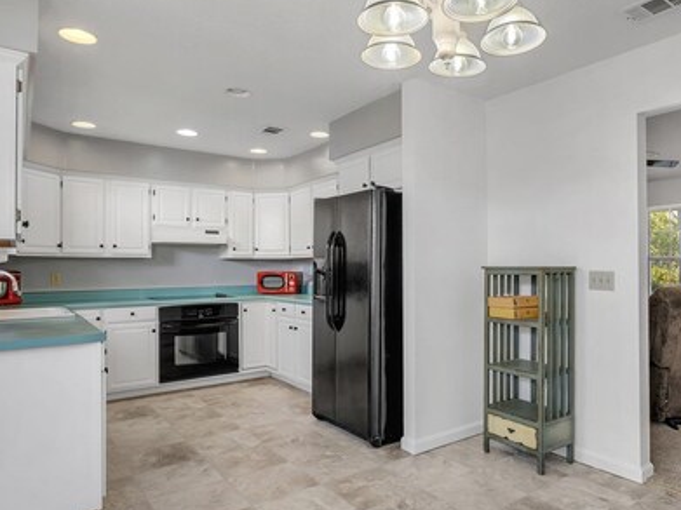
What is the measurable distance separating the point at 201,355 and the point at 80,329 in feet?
8.71

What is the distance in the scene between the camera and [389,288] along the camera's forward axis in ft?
11.2

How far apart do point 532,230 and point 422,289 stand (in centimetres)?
89

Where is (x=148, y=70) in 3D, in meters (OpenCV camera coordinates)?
(-1.21, -1.19, 3.44)

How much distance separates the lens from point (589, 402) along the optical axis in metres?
2.93

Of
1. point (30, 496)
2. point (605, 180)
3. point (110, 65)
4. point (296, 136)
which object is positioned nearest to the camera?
point (30, 496)

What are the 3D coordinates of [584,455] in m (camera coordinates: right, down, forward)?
(1.56, 1.28, 2.92)

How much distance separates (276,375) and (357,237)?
257 centimetres

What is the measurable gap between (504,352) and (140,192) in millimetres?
3980

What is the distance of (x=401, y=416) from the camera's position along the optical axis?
11.4 ft

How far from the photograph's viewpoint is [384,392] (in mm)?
3380

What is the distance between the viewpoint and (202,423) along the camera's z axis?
13.3 feet

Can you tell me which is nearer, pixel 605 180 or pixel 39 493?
pixel 39 493

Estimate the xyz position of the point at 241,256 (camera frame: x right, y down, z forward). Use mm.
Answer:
(-1121, 35, 5981)

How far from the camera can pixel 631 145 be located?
274 cm

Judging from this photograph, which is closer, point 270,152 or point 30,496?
point 30,496

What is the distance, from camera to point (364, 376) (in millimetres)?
3446

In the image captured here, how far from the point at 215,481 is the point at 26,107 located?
7.64 feet

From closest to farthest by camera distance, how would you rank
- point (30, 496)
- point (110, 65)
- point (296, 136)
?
1. point (30, 496)
2. point (110, 65)
3. point (296, 136)

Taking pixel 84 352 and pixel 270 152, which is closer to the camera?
pixel 84 352

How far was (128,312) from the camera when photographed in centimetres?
488

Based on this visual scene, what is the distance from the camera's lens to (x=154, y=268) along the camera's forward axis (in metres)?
5.71

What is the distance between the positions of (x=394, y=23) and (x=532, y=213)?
2161mm
